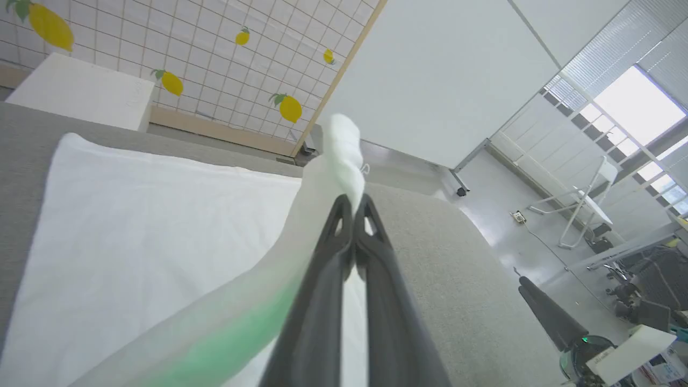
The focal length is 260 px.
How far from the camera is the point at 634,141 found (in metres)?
2.62

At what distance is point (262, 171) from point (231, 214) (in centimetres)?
10.2

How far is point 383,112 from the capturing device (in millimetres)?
1264

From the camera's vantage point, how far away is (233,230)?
28.9cm

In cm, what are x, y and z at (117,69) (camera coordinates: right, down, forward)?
(-58.1, -29.6, 66.1)

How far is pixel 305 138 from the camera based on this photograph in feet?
3.29

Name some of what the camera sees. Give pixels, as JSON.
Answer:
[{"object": "bright window", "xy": [637, 105]}]

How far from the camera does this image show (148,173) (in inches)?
11.16

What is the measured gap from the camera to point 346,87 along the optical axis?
1.11 metres

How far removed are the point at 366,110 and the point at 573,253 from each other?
8.048 ft

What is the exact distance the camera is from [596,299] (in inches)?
75.61

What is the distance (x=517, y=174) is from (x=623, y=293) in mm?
1502

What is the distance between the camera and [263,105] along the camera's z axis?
0.86m

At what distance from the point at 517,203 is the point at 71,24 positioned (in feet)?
9.59

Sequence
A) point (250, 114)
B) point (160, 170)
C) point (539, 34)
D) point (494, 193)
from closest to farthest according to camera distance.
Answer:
point (160, 170) → point (250, 114) → point (539, 34) → point (494, 193)

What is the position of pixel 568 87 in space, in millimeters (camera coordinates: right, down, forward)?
(2457, -1042, 2773)

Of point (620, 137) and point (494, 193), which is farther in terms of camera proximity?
point (620, 137)

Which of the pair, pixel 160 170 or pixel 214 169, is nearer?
pixel 160 170
